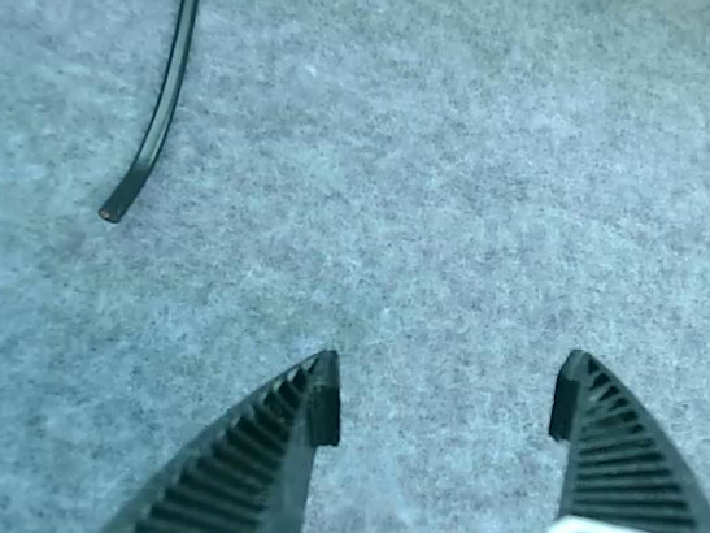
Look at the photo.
Pixel (606, 141) lies at roughly 8.3 inches from the camera.
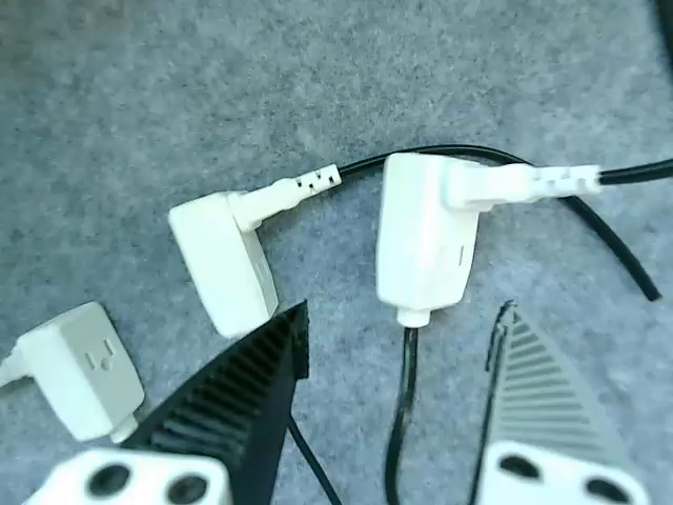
Pixel (508, 429) lies at roughly 3.3 inches from the camera.
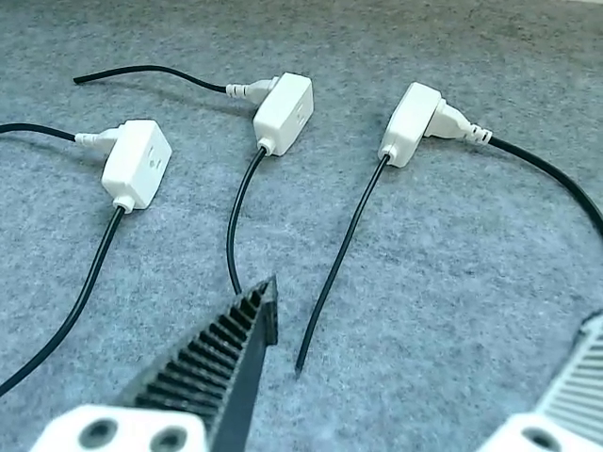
Pixel (155, 319) lies at roughly 8.4 inches from the camera.
